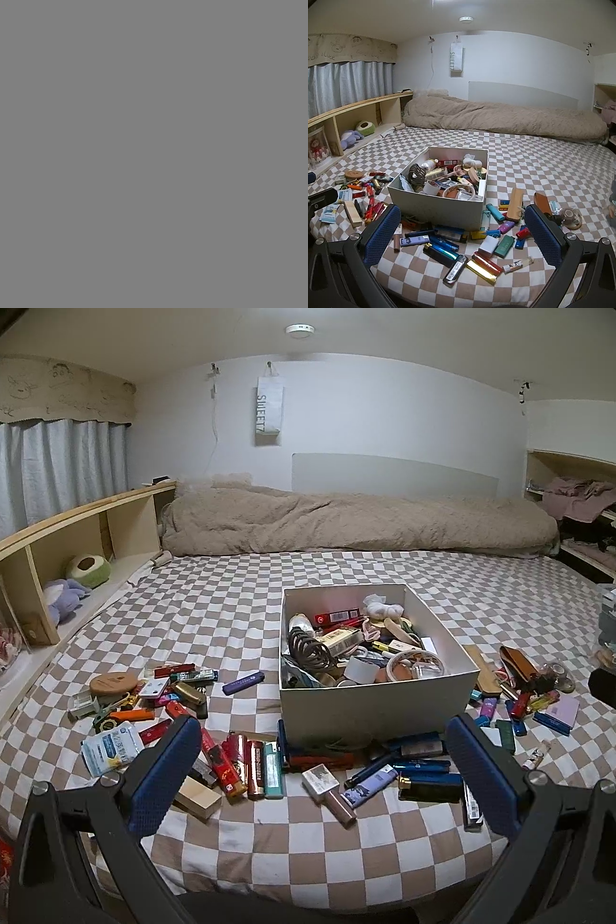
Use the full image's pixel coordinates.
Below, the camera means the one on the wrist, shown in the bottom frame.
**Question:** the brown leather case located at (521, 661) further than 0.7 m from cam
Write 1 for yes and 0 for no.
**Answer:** 0

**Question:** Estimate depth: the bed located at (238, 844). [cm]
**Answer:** 24 cm

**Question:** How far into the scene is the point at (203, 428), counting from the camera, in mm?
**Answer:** 1154 mm

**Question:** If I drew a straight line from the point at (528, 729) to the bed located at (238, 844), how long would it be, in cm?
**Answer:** 46 cm

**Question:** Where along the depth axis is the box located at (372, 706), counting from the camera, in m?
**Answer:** 0.34 m

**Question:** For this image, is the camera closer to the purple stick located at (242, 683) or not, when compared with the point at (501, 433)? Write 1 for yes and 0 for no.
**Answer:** 1

